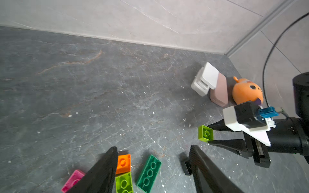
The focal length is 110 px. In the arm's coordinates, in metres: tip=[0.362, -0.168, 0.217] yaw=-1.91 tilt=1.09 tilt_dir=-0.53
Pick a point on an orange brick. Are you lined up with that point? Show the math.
Orange brick: pixel (123, 163)
Where the gripper would land, going straight down: (126, 163)
Offset right in the image ≈ -0.006 m
Offset up in the image ≈ 0.000 m
Image right, in the arm's axes = (cos(yaw), sin(yaw)) = (cos(-1.91), sin(-1.91)) = (-0.333, -0.943)
Image up, in the arm's axes = (-sin(yaw), cos(yaw)) = (0.943, -0.333)
Move = offset right · image right + offset up · image up = -0.006 · (-0.333, -0.943) + 0.000 · (0.943, -0.333) = (0.002, 0.006) m
New position = tip + move = (0.362, -0.168) + (0.002, 0.006) = (0.364, -0.162) m
Length of the move = √(0.002² + 0.006²) = 0.006 m
Lined up (within 0.02 m)? 0.006 < 0.02, so yes
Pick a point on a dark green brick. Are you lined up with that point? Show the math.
Dark green brick: pixel (149, 172)
Where the gripper would land, going straight down: (126, 163)
Offset right in the image ≈ 0.055 m
Offset up in the image ≈ -0.017 m
Image right, in the arm's axes = (cos(yaw), sin(yaw)) = (cos(-1.91), sin(-1.91)) = (-0.333, -0.943)
Image up, in the arm's axes = (-sin(yaw), cos(yaw)) = (0.943, -0.333)
Move = offset right · image right + offset up · image up = 0.055 · (-0.333, -0.943) + (-0.017) · (0.943, -0.333) = (-0.034, -0.046) m
New position = tip + move = (0.362, -0.168) + (-0.034, -0.046) = (0.328, -0.214) m
Length of the move = √((-0.034)² + (-0.046)²) = 0.057 m
Lined up (within 0.02 m)? 0.057 ≥ 0.02, so no
